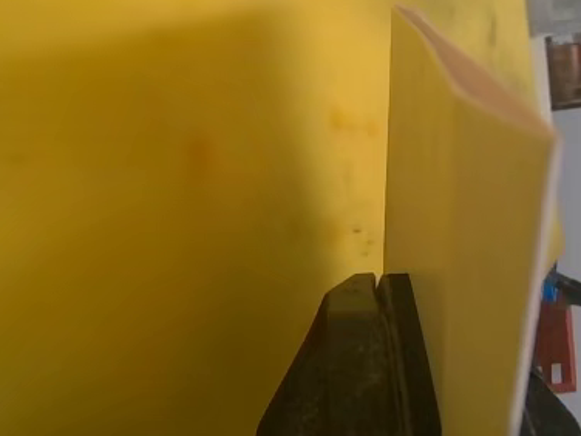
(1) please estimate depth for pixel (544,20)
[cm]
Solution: 37.7 cm
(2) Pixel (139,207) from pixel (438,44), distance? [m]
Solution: 0.046 m
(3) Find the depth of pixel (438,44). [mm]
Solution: 78 mm
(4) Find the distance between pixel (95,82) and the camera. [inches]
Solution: 3.2 in
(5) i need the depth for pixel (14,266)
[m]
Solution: 0.072 m
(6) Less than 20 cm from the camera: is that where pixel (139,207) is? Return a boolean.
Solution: true
